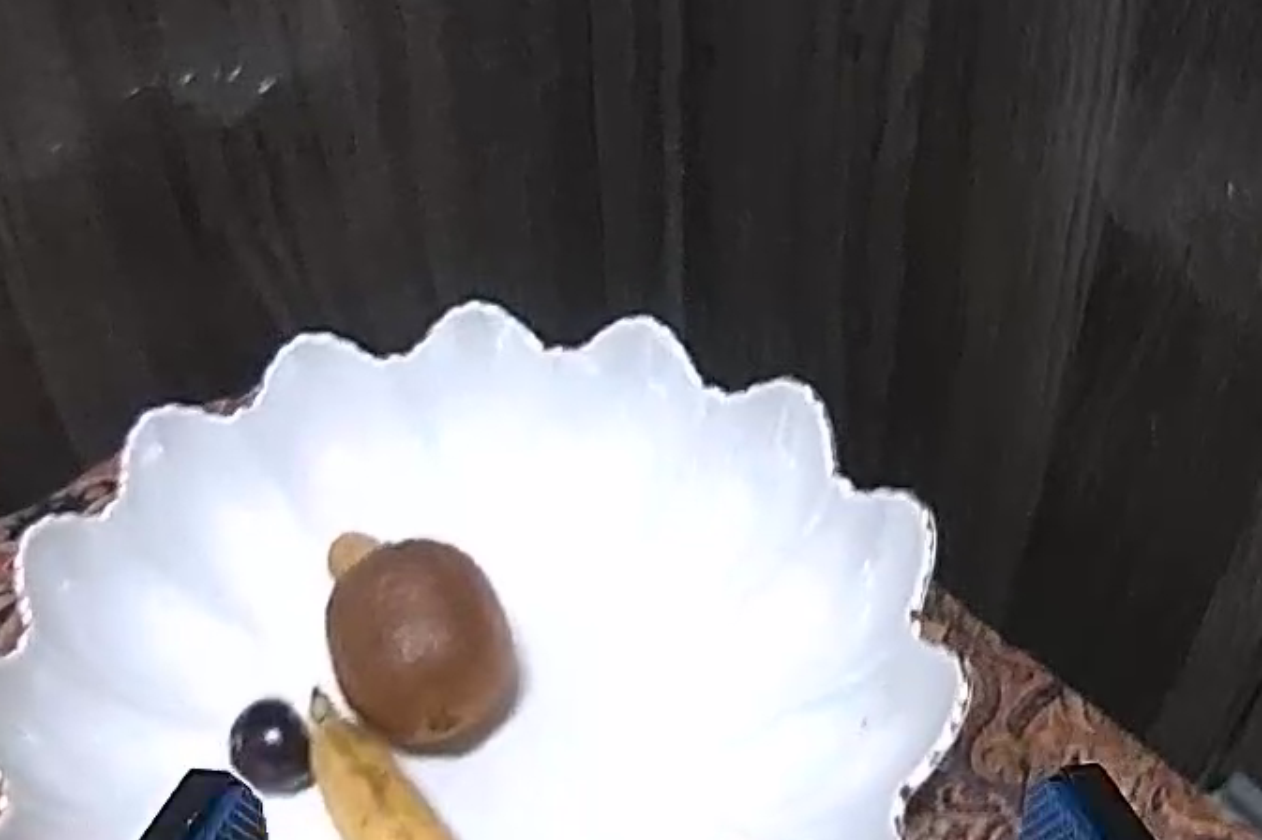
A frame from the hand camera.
[request] Taking the small speckled brown fruit seen at (411, 627) as the fixed target, in which direction, right or left, must the white scalloped bowl seen at (681, 820) travel within the frame?
[reply] Left
[request] Which way, up or down in the image, would the white scalloped bowl seen at (681, 820) have to slide to end up at the small speckled brown fruit seen at (411, 627)?
[reply] Up
[request] Quick check: is the small speckled brown fruit seen at (411, 627) more than 4 cm wide? Write 1 for yes and 0 for no.
[reply] 1
